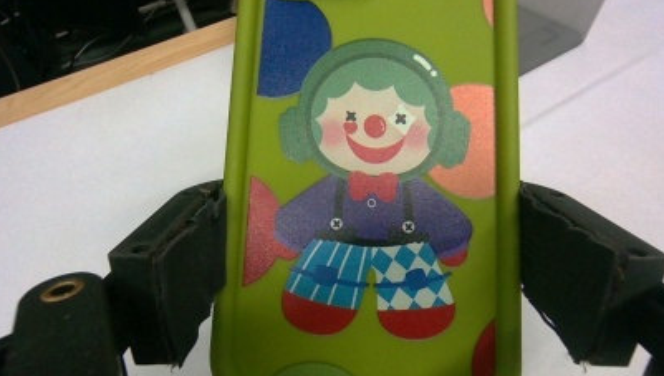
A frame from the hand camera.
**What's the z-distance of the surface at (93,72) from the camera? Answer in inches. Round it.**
15

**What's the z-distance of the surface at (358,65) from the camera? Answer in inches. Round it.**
3

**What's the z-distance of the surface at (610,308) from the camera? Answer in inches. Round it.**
2

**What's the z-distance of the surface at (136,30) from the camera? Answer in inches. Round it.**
55

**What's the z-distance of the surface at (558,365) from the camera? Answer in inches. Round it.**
6

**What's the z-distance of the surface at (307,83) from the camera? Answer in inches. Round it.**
3

